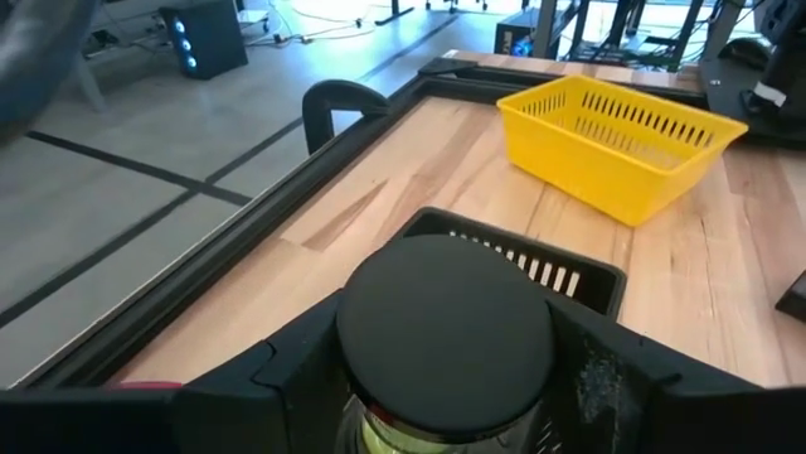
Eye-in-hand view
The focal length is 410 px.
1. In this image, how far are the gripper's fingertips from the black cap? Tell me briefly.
2.7 cm.
